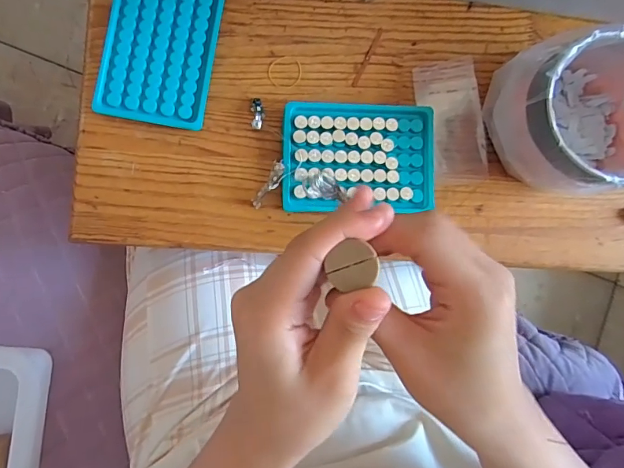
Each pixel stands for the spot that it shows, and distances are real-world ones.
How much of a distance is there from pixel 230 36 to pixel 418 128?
189mm

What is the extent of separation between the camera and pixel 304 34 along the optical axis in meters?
0.38

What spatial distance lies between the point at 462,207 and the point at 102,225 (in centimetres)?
32.7

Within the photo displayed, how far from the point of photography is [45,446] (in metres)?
0.43

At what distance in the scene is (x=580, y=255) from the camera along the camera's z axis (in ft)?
1.42

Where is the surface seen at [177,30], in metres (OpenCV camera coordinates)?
(-0.119, -0.181, 0.353)

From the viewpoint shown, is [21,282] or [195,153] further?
[21,282]

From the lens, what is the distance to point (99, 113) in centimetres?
34.8

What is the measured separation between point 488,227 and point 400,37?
7.65 inches

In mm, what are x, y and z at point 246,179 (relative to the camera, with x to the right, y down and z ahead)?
(-60, -51, 379)

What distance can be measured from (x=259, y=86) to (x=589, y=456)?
0.44 metres

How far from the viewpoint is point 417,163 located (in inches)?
15.39

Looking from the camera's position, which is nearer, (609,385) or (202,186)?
(202,186)

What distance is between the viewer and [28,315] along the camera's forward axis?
0.43 m

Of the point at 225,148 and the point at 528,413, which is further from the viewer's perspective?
the point at 225,148

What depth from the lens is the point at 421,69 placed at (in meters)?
0.40

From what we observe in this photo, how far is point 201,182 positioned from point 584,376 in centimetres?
50.9

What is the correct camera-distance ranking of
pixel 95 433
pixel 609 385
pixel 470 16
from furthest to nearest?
pixel 609 385, pixel 95 433, pixel 470 16

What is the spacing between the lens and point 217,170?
0.38 m

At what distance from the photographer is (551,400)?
1.668ft

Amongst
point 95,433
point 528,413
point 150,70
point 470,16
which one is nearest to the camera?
point 528,413

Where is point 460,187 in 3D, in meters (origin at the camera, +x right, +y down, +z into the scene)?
(0.135, -0.046, 0.416)

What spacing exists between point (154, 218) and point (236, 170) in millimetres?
85
